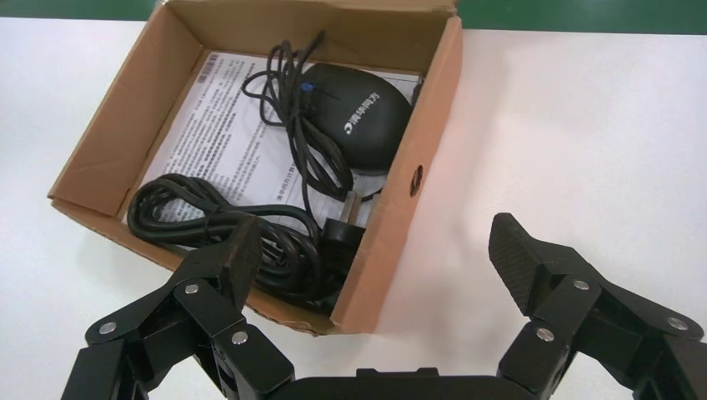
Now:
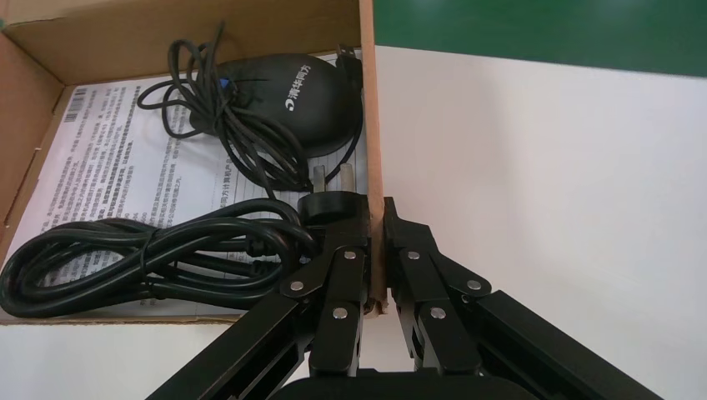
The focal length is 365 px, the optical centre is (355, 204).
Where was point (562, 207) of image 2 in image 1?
[603, 205]
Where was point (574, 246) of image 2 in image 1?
[622, 250]
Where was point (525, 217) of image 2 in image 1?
[559, 218]
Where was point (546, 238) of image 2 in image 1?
[587, 242]
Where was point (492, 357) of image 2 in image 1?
on the gripper
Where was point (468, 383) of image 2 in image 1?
on the gripper
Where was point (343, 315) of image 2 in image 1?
on the gripper
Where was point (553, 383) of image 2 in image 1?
on the gripper
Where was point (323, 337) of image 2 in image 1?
on the gripper
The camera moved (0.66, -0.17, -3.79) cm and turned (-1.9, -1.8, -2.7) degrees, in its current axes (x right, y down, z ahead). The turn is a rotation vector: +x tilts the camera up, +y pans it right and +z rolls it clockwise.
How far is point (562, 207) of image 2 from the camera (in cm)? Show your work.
In image 1: (603, 205)
Lens distortion: small
With the camera's turn undone = (603, 205) rotated by (1.9, 1.8, 2.7) degrees = (620, 205)
Disparity in x = 620 - 562 = 58 px
Pixels from centre = 620 - 355 = 265 px
Depth = (focal length * move right - pixels from centre * move ahead) / disparity = (365 * 0.66 - 265 * (-3.79)) / 58 = (240.9 - (-1004.35)) / 58 = 1245.25 / 58 = 21.5 cm
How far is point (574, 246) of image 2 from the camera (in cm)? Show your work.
In image 1: (622, 250)
Lens distortion: small
With the camera's turn undone = (622, 250) rotated by (1.9, 1.8, 2.7) degrees = (637, 252)
Disparity in x = 637 - 574 = 63 px
Pixels from centre = 637 - 355 = 282 px
Depth = (focal length * move right - pixels from centre * move ahead) / disparity = (365 * 0.66 - 282 * (-3.79)) / 63 = (240.9 - (-1068.78)) / 63 = 1309.68 / 63 = 20.8 cm
